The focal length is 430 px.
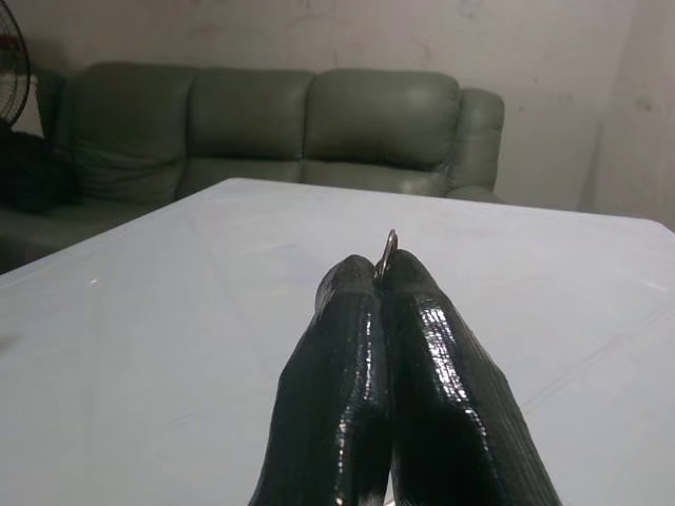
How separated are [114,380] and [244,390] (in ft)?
0.280

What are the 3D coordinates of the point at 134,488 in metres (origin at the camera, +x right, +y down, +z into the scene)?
(-0.097, 0.116, 0.206)

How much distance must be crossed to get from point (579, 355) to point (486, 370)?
1.034 feet

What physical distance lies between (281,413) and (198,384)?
0.240 meters

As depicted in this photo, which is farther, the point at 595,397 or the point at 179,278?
the point at 179,278

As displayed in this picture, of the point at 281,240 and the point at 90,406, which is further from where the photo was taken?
the point at 281,240

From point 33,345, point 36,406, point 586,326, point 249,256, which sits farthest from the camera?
point 249,256

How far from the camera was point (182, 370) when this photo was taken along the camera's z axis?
0.954ft

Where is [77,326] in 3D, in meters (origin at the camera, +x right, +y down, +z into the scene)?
(-0.202, 0.061, 0.334)

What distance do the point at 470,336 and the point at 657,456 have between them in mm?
251

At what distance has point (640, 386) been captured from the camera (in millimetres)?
295

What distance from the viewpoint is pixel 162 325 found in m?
0.341

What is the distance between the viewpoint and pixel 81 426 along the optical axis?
241 mm

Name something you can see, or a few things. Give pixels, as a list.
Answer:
- metal key ring (389, 252)

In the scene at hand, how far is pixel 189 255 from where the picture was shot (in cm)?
46.9

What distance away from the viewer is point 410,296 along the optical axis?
0.073m

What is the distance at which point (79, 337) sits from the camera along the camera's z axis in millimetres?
319

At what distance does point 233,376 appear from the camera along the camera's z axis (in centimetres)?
28.7
